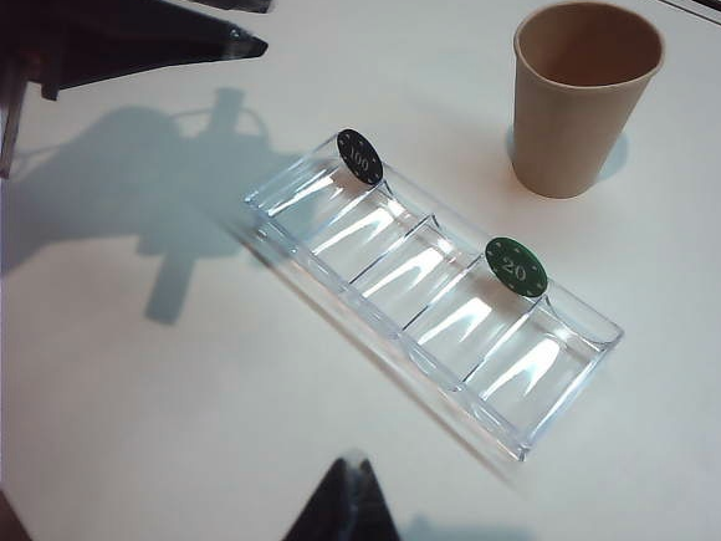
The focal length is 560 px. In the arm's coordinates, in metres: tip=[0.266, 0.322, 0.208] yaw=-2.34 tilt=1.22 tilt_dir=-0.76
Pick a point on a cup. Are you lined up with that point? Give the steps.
Cup: at (589, 56)
Spot straight below the gripper: below the image
Gap right in the image: about 0.105 m
Gap up in the image: about 0.253 m
Image right, in the arm's axes = (cos(yaw), sin(yaw)) = (cos(-2.34), sin(-2.34)) = (-0.696, -0.718)
Image up, in the arm's axes = (-sin(yaw), cos(yaw)) = (0.718, -0.696)
Move = gap right * image right + gap up * image up = 0.105 * (-0.696, -0.718) + 0.253 * (0.718, -0.696) = (0.109, -0.251) m
New position = tip + move = (0.266, 0.322) + (0.109, -0.251) = (0.375, 0.071) m
Distance to move = sqrt(0.109^2 + (-0.251)^2) = 0.274 m
Lined up (within 0.02 m)? 0.274 >= 0.02, so no
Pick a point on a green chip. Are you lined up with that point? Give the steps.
Green chip: at (515, 266)
Spot straight below the gripper: below the image
Gap right in the image: about 0.058 m
Gap up in the image: about 0.144 m
Image right, in the arm's axes = (cos(yaw), sin(yaw)) = (cos(-2.34), sin(-2.34)) = (-0.696, -0.718)
Image up, in the arm's axes = (-sin(yaw), cos(yaw)) = (0.718, -0.696)
Move = gap right * image right + gap up * image up = 0.058 * (-0.696, -0.718) + 0.144 * (0.718, -0.696) = (0.063, -0.142) m
New position = tip + move = (0.266, 0.322) + (0.063, -0.142) = (0.329, 0.180) m
Distance to move = sqrt(0.063^2 + (-0.142)^2) = 0.155 m
Lined up (within 0.02 m)? 0.155 >= 0.02, so no
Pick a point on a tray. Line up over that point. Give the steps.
Tray: at (402, 264)
Spot straight below the gripper: below the image
Gap right in the image: about -0.002 m
Gap up in the image: about 0.162 m
Image right, in the arm's axes = (cos(yaw), sin(yaw)) = (cos(-2.34), sin(-2.34)) = (-0.696, -0.718)
Image up, in the arm's axes = (-sin(yaw), cos(yaw)) = (0.718, -0.696)
Move = gap right * image right + gap up * image up = -0.002 * (-0.696, -0.718) + 0.162 * (0.718, -0.696) = (0.118, -0.111) m
New position = tip + move = (0.266, 0.322) + (0.118, -0.111) = (0.384, 0.211) m
Distance to move = sqrt(0.118^2 + (-0.111)^2) = 0.162 m
Lined up already (within 0.02 m)? 0.162 >= 0.02, so no
